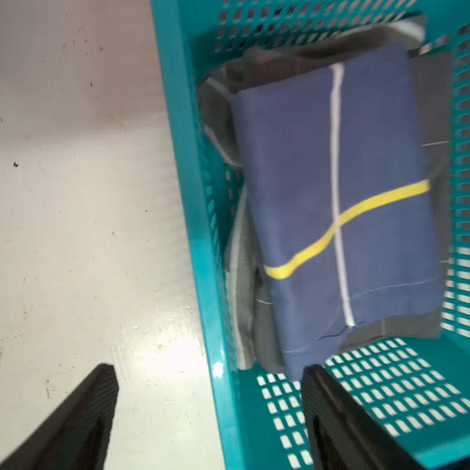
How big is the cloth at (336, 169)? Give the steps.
Physical size ≈ 19.8 cm
Opposite edges: (317, 69), (365, 323)
Apparent size = √((365 - 317)² + (323 - 69)²) = 258 px
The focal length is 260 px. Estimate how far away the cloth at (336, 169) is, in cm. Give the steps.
Distance = focal length × physical size / apparent size = 260 × 19.8 / 258 = 20.0 cm
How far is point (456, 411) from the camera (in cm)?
21.5
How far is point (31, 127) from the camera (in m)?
0.219
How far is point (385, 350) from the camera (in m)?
0.270
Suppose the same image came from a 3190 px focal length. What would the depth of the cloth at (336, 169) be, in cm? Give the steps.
Distance = focal length × physical size / apparent size = 3190 × 19.8 / 258 = 244.8 cm
